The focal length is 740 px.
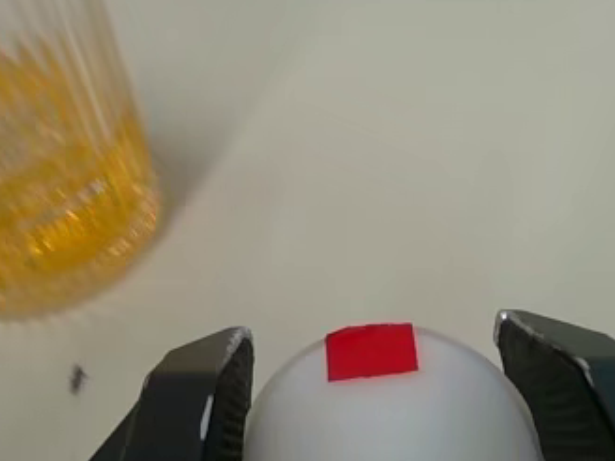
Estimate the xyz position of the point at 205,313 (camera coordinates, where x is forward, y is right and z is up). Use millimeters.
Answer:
(181, -25, -21)

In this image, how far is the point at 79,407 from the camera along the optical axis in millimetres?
165

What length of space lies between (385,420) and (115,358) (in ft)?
0.369

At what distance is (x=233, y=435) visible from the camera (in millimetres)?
83

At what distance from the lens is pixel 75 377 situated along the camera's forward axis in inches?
6.72

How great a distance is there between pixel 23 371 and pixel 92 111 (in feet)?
0.208

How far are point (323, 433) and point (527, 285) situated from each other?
0.366ft

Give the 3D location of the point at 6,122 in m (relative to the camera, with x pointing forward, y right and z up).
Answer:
(0.149, -0.060, 0.021)

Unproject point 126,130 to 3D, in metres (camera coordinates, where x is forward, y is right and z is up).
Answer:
(0.180, -0.044, 0.024)

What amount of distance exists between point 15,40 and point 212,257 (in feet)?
0.239

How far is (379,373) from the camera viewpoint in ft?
0.265

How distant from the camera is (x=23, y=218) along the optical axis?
6.48 inches

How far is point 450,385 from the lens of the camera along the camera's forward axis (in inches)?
3.15

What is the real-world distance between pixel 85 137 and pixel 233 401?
9.9 centimetres

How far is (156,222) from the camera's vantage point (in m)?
0.199

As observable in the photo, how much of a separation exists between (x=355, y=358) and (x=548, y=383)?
0.076 ft

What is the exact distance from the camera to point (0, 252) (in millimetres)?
168

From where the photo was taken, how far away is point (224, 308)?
182 mm
